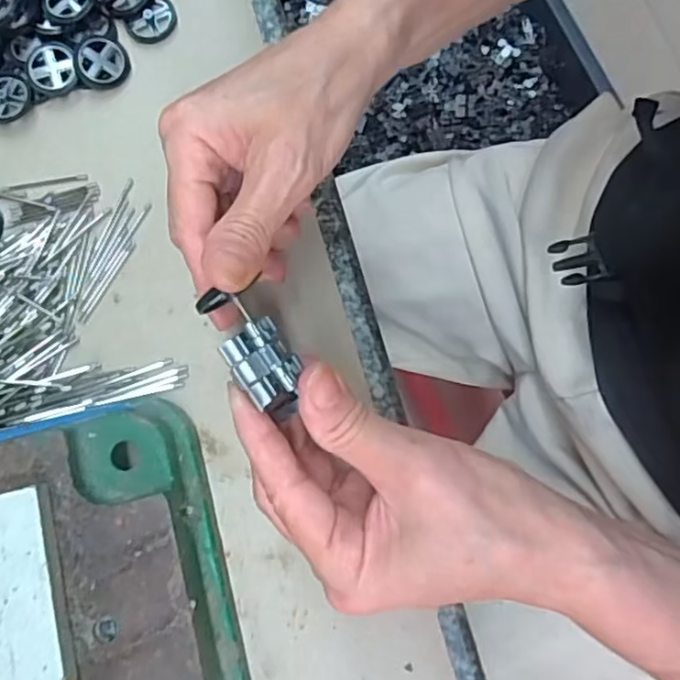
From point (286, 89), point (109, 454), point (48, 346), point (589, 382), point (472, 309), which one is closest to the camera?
point (286, 89)

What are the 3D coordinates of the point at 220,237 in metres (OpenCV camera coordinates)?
(-0.042, -0.036, 0.225)

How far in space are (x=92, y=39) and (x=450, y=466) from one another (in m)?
0.270

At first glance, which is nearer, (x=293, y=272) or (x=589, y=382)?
(x=293, y=272)

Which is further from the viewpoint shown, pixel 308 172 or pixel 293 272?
pixel 293 272

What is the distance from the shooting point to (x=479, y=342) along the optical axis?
0.507 meters

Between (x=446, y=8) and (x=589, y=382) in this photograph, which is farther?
(x=589, y=382)

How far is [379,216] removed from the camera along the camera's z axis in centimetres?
50.3

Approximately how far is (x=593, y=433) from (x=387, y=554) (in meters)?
0.216

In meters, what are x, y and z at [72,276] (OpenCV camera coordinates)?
(-0.129, -0.031, 0.309)

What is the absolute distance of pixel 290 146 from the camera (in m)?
0.227

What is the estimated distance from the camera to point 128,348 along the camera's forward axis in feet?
1.004

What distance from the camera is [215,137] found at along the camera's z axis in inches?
9.08

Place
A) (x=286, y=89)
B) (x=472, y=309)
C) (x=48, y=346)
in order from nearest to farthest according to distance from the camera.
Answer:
(x=286, y=89) < (x=48, y=346) < (x=472, y=309)

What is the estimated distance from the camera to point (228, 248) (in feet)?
0.730

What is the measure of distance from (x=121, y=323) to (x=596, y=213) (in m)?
0.286

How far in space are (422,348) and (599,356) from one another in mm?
175

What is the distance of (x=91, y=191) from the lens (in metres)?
0.318

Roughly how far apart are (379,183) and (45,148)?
0.268 metres

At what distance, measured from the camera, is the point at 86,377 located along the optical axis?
30.1cm

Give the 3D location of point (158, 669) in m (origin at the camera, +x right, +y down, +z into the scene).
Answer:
(-0.066, 0.118, 0.248)

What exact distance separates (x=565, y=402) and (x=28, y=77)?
1.151 feet

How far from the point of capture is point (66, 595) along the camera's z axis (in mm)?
252
